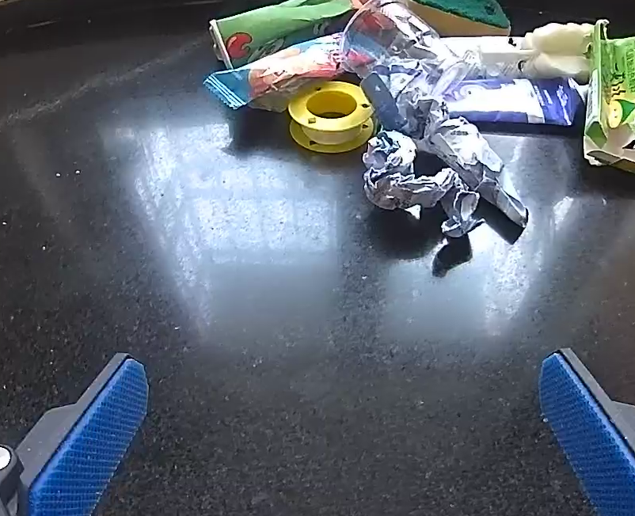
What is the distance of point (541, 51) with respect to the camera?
329 mm

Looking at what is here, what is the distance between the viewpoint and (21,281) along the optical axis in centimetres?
24.9

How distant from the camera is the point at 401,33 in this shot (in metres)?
0.30

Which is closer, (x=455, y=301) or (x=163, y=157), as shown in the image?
(x=455, y=301)

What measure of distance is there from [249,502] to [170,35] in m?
0.41

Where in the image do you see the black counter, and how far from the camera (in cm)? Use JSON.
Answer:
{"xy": [258, 339], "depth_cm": 22.6}

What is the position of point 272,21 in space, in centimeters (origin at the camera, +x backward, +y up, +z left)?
(-32.9, 17.3, 3.4)

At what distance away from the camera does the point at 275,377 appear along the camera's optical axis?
0.21 metres

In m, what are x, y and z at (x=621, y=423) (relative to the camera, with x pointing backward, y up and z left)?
(-0.077, -0.033, -0.058)

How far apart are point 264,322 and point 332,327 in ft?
0.11

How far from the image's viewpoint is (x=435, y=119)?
27.4 centimetres

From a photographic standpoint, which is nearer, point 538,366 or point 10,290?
point 538,366

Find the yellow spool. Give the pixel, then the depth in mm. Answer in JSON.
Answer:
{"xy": [329, 108], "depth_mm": 321}

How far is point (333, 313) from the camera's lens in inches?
9.19

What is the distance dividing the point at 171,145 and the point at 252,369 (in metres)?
0.17

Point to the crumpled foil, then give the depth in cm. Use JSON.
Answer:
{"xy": [416, 181], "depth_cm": 24.5}

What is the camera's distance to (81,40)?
43.5 centimetres

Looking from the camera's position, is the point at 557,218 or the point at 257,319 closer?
the point at 257,319

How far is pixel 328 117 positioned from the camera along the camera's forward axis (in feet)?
1.06

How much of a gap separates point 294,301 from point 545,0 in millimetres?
446
